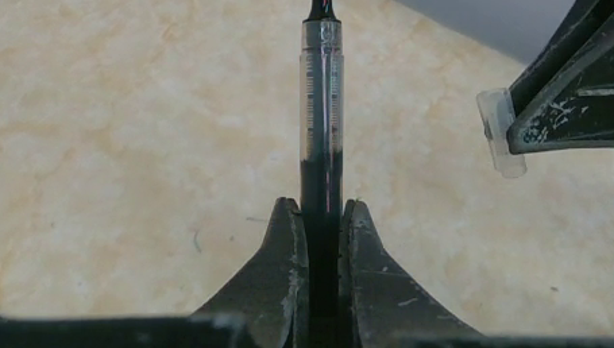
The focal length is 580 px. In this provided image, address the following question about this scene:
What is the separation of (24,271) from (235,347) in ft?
1.436

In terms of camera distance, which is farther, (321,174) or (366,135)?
(366,135)

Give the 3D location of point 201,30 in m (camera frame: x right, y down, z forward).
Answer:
(-0.110, -0.152, 0.612)

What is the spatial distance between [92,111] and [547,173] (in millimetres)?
444

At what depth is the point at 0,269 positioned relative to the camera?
16.61 inches

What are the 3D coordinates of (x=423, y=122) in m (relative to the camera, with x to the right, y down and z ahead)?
(0.120, -0.054, 0.596)

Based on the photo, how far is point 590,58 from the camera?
0.746 ft

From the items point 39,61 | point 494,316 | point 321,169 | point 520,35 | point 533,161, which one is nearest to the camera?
point 321,169

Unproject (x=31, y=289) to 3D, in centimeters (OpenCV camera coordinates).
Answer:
(-19.2, 8.0, 41.7)

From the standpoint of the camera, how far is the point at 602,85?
23.5 centimetres

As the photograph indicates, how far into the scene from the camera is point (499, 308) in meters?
0.482

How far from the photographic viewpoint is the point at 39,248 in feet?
1.432

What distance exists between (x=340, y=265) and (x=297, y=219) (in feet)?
0.085

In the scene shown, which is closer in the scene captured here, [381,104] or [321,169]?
[321,169]

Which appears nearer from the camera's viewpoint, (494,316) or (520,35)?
(494,316)

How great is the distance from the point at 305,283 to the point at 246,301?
0.43 inches

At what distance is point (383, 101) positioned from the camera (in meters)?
0.602

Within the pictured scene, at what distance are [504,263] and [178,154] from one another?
0.985 feet

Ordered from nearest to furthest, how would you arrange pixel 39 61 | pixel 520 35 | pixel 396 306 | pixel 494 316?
pixel 396 306, pixel 494 316, pixel 39 61, pixel 520 35

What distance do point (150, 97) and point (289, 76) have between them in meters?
0.141

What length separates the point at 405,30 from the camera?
68.2 centimetres

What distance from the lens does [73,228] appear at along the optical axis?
0.451 meters

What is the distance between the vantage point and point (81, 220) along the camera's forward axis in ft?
1.497
